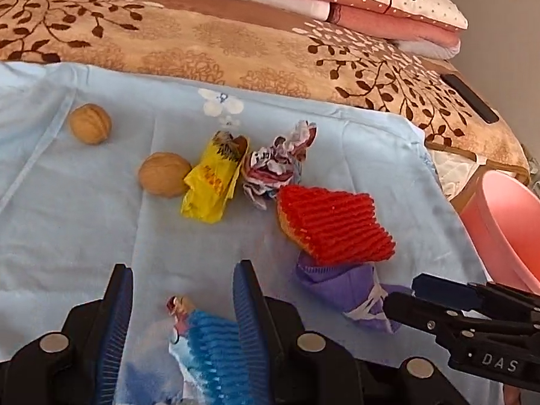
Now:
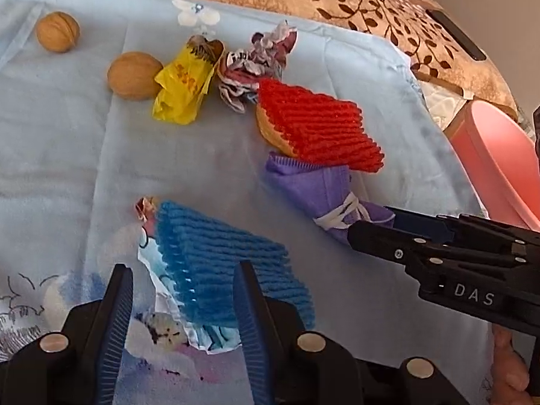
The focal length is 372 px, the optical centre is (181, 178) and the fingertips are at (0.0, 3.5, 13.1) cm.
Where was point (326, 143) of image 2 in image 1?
[343, 246]
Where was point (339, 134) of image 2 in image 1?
[353, 231]
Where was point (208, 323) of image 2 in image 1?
out of view
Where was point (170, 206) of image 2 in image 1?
[201, 314]
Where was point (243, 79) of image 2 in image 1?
[265, 179]
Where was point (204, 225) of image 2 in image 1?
[230, 330]
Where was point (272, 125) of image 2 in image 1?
[293, 229]
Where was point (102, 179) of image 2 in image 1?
[136, 276]
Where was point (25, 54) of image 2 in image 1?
[58, 144]
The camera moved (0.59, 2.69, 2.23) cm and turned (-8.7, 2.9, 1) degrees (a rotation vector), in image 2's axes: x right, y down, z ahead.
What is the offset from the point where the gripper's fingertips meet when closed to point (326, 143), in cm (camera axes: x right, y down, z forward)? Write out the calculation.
Match in image 1: (343, 246)
Lens distortion: too large to triangulate
Estimated depth ≈ 21.5 cm
Right of the camera ≈ 8.9 cm
Down from the camera ≈ -2.1 cm
Offset = (right, down, depth) − fingertips = (8.9, -2.1, 21.5) − (0.0, 3.5, 13.1) = (8.9, -5.6, 8.4) cm
Between the fingers? no
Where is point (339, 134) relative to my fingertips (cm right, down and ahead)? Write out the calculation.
Match in image 1: (353, 231)
Lens distortion: too large to triangulate
Estimated depth ≈ 22.8 cm
Right of the camera ≈ 10.3 cm
Down from the camera ≈ -2.9 cm
Offset = (right, down, depth) − fingertips = (10.3, -2.9, 22.8) − (0.0, 3.5, 13.1) = (10.3, -6.4, 9.7) cm
Between the fingers? no
